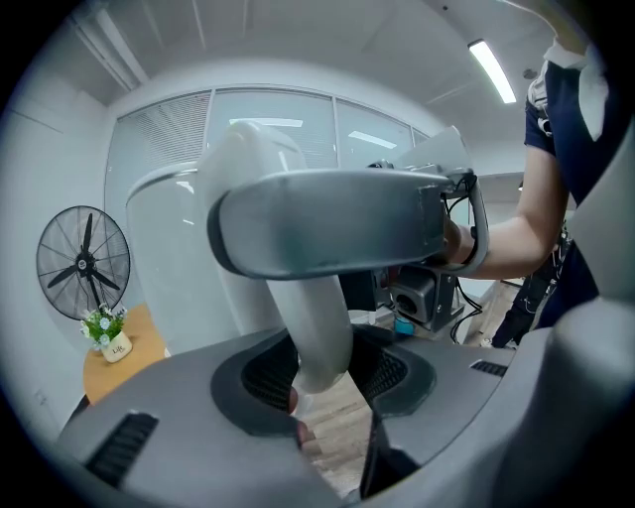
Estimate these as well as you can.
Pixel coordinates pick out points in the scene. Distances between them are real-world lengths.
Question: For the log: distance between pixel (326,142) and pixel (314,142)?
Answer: 4.6 in

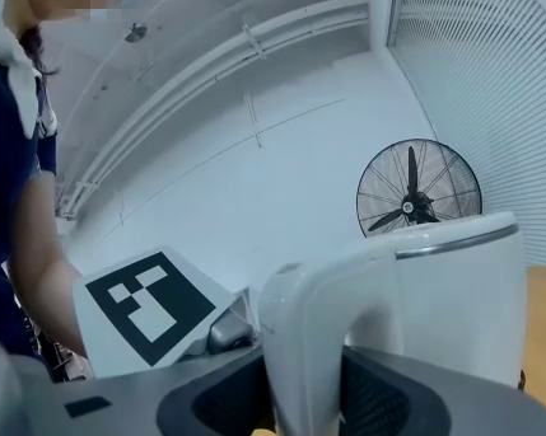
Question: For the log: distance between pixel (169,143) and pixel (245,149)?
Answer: 43.8 in

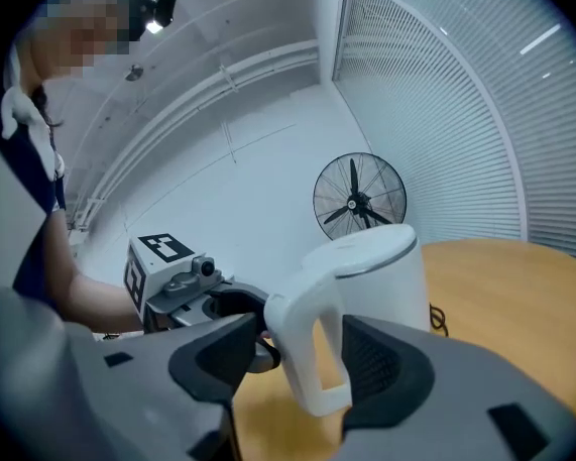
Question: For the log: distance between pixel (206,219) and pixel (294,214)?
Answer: 42.2 in

